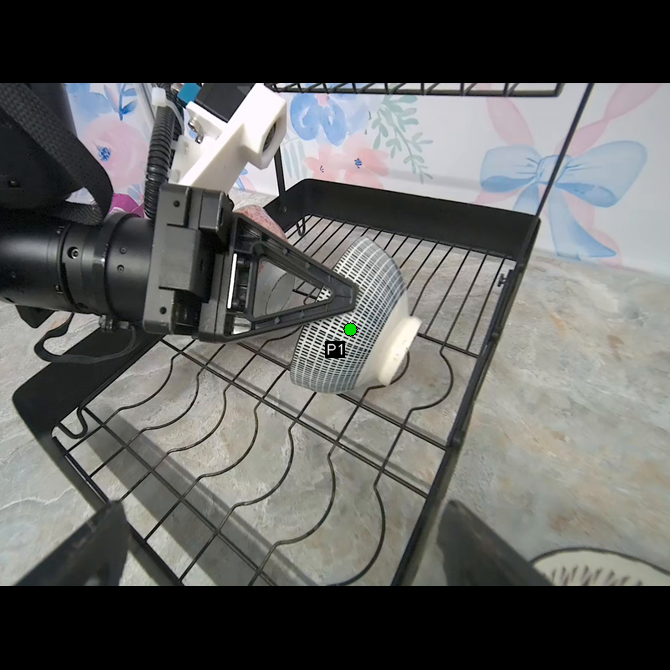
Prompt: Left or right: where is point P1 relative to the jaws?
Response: Right

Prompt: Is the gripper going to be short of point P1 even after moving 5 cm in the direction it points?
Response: Yes

